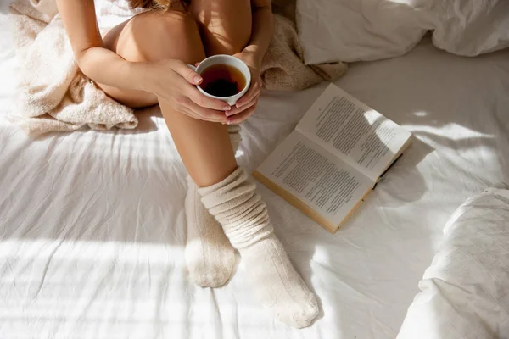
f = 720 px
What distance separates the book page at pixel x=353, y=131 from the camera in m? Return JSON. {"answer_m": 1.43}
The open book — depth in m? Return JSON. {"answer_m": 1.41}
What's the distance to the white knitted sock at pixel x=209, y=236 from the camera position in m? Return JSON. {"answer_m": 1.30}
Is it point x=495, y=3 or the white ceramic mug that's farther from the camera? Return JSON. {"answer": "point x=495, y=3"}
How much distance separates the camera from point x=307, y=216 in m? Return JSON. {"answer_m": 1.36}
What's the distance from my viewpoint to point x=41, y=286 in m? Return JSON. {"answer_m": 1.24}
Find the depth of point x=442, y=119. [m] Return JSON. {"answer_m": 1.46}
